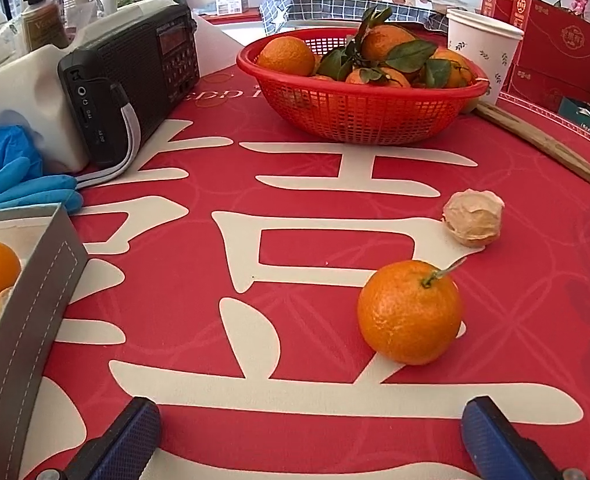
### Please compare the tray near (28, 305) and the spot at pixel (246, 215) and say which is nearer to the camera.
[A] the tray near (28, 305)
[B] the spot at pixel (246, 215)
A

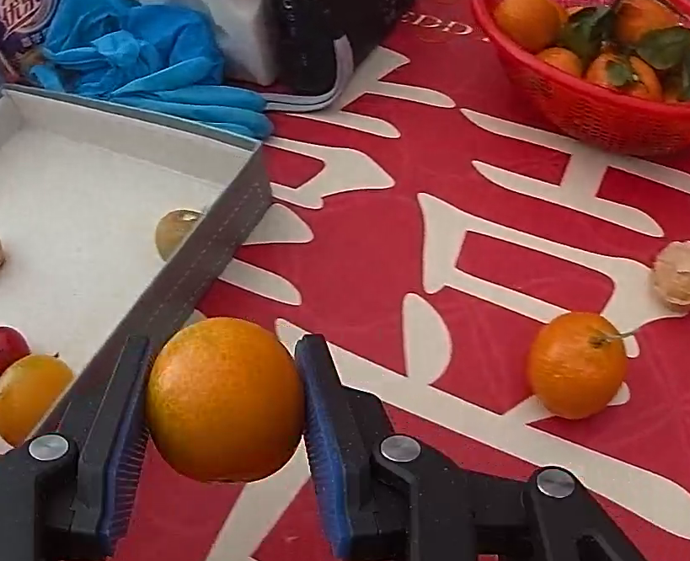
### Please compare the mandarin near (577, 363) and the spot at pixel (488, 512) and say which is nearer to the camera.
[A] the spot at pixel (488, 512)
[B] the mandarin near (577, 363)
A

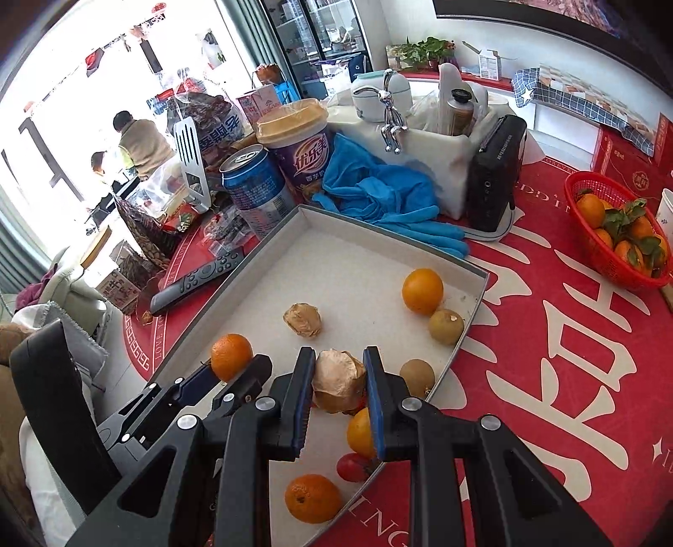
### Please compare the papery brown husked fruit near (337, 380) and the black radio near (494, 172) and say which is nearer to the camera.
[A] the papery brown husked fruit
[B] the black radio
A

